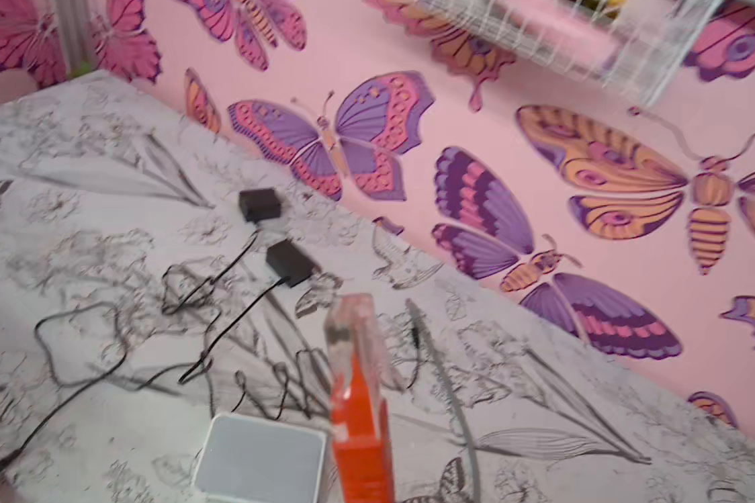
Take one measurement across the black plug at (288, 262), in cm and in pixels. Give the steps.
Actual span ≈ 5.8 cm
Edge pixels: (271, 245), (306, 279)
Span in the image = √((306 - 271)² + (279 - 245)²) = 49 px
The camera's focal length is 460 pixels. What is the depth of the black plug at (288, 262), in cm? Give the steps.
Depth = focal length · actual span / span in the image = 460 · 5.8 / 49 = 54.4 cm
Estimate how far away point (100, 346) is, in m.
0.449
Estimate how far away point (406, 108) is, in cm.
57.3
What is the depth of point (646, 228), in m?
0.517
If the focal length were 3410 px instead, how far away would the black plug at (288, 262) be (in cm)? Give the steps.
Depth = focal length · actual span / span in the image = 3410 · 5.8 / 49 = 403.6 cm
